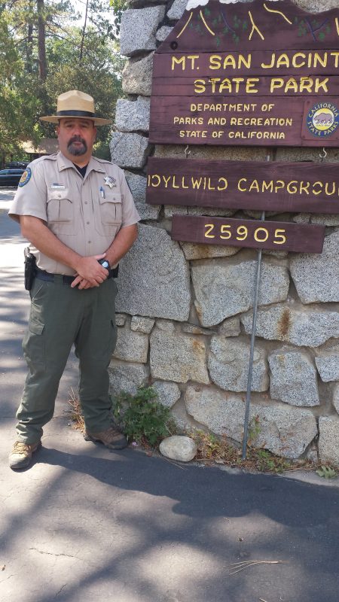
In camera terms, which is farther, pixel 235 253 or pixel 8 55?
pixel 8 55

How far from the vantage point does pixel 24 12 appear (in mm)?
22859

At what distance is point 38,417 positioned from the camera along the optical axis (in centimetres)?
312

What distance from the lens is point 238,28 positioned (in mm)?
2789

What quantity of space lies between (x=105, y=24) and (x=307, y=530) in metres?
29.3

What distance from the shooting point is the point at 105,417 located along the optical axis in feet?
10.8

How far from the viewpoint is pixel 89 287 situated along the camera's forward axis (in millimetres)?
2914

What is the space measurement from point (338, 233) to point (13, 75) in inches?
641

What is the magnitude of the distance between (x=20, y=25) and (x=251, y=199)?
30021 millimetres

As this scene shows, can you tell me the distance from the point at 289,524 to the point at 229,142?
2.01m

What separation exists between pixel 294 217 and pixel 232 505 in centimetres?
158

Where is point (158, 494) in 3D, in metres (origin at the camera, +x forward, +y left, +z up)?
(2.84, 0.06, -1.04)

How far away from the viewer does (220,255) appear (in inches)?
122

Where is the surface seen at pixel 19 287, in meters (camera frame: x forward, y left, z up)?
(6.81, 1.93, 0.18)

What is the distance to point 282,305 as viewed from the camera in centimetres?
302

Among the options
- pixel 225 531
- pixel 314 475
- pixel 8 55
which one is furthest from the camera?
pixel 8 55

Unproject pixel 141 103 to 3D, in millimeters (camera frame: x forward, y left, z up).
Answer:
(3141, 167, 1172)

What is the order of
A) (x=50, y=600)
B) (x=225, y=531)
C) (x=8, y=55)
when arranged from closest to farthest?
(x=50, y=600)
(x=225, y=531)
(x=8, y=55)

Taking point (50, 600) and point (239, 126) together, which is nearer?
point (50, 600)

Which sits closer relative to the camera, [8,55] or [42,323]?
[42,323]

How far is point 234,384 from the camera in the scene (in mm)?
3182

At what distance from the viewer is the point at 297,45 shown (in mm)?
2691

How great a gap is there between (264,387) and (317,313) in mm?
551
